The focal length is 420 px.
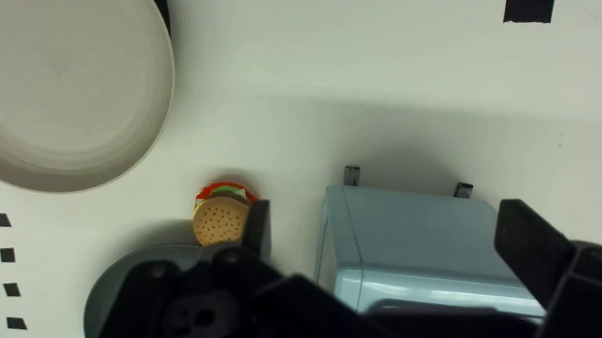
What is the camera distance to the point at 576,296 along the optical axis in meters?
0.092

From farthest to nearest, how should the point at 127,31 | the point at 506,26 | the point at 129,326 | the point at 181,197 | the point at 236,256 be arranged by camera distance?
the point at 181,197 > the point at 506,26 > the point at 127,31 > the point at 236,256 > the point at 129,326

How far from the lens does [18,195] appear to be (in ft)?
1.646

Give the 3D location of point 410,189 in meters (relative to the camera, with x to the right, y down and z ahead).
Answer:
(0.133, 0.025, 0.512)

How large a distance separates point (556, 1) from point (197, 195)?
0.452 meters

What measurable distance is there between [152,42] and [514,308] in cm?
40.3

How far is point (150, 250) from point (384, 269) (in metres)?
0.315

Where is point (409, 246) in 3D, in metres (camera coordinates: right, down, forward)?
(0.091, 0.065, 0.354)

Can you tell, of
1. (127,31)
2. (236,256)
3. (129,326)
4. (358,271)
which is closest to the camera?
(129,326)

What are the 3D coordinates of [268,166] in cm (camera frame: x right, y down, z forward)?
(-3.8, -0.2, 49.6)

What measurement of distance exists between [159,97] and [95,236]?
21.0 centimetres

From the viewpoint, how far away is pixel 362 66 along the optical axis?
461 mm

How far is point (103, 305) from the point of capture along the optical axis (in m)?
0.530

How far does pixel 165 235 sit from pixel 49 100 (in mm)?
200

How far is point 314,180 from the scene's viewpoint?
0.503m

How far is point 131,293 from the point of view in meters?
0.100

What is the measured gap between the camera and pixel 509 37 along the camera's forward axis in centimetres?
45.6

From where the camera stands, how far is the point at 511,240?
14.8cm

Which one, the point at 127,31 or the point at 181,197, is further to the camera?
the point at 181,197

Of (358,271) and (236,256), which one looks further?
(358,271)

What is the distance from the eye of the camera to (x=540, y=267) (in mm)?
130

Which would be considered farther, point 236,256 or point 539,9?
point 539,9

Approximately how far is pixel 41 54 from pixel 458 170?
18.70 inches
